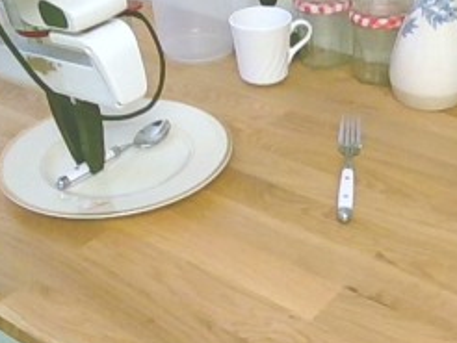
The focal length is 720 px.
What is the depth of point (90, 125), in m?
0.748
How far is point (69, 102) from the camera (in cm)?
73.1
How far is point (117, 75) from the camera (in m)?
0.660
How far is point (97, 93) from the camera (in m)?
0.681
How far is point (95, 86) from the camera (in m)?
0.677
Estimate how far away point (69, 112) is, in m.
0.740
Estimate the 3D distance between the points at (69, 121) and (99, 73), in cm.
12.0
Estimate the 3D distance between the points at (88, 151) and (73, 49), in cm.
12.6
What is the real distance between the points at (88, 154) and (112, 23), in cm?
16.2
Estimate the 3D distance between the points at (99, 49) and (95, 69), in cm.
2.6
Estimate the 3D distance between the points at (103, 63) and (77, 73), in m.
0.051
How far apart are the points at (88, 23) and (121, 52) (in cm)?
3.9
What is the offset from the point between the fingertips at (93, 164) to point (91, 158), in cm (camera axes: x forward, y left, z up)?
-2.0, -0.5, 0.4
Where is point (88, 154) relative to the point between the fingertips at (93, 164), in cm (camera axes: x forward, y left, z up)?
-2.7, -0.3, 0.7
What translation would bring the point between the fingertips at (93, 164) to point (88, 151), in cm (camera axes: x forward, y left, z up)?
-3.0, -0.4, 1.0
